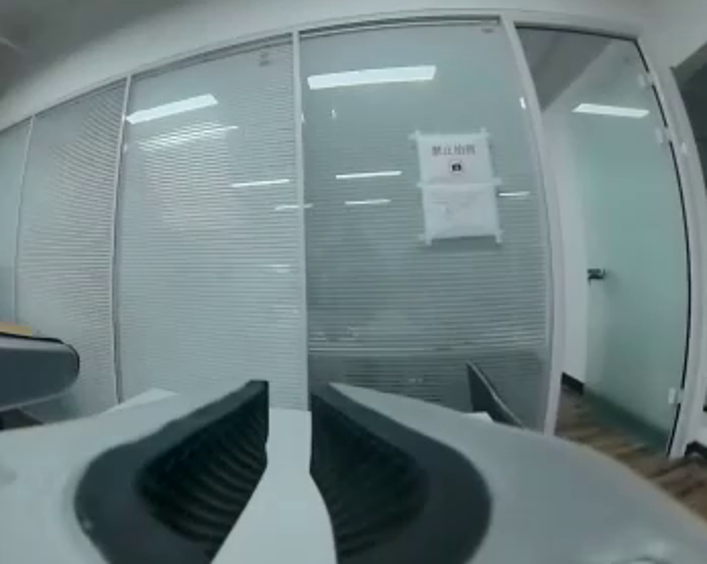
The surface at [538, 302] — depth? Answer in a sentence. That's 1.38m.
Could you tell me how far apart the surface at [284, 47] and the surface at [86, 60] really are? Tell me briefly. Looks like 1.67m.
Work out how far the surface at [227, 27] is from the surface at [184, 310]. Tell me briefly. Best guess: 1.69m.
